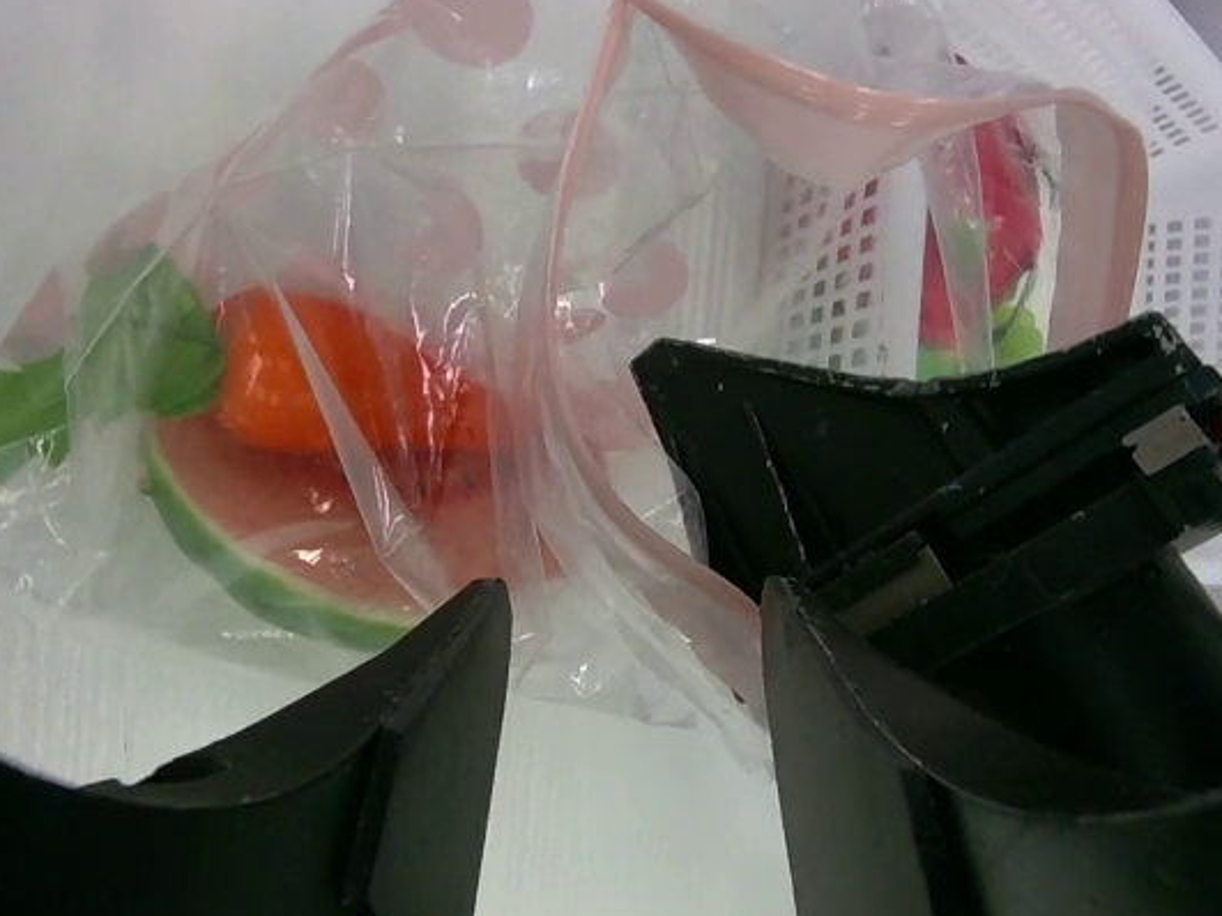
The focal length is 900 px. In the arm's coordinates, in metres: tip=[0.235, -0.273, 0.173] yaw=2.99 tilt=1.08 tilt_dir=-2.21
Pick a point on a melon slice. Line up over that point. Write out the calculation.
Melon slice: at (270, 521)
Where the gripper would land: (324, 566)
Offset right in the picture ≈ -0.013 m
Offset up in the picture ≈ 0.013 m
Picture right, in the arm's axes = (cos(yaw), sin(yaw)) = (cos(2.99), sin(2.99)) = (-0.989, 0.151)
Picture up, in the arm's axes = (-sin(yaw), cos(yaw)) = (-0.151, -0.989)
Move = offset right × picture right + offset up × picture up = -0.013 × (-0.989, 0.151) + 0.013 × (-0.151, -0.989) = (0.011, -0.015) m
Target = tip + move = (0.235, -0.273) + (0.011, -0.015) = (0.246, -0.288) m
Length of the move = √(0.011² + (-0.015)²) = 0.019 m
Lined up to begin with (within 0.02 m)? 0.019 < 0.02, so yes
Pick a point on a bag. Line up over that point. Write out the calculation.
Bag: at (321, 394)
Where the gripper would land: (324, 566)
Offset right in the picture ≈ -0.008 m
Offset up in the picture ≈ 0.046 m
Picture right, in the arm's axes = (cos(yaw), sin(yaw)) = (cos(2.99), sin(2.99)) = (-0.989, 0.151)
Picture up, in the arm's axes = (-sin(yaw), cos(yaw)) = (-0.151, -0.989)
Move = offset right × picture right + offset up × picture up = -0.008 × (-0.989, 0.151) + 0.046 × (-0.151, -0.989) = (0.001, -0.047) m
Target = tip + move = (0.235, -0.273) + (0.001, -0.047) = (0.236, -0.320) m
Length of the move = √(0.001² + (-0.047)²) = 0.047 m
Lined up to begin with (within 0.02 m)? 0.047 ≥ 0.02, so no
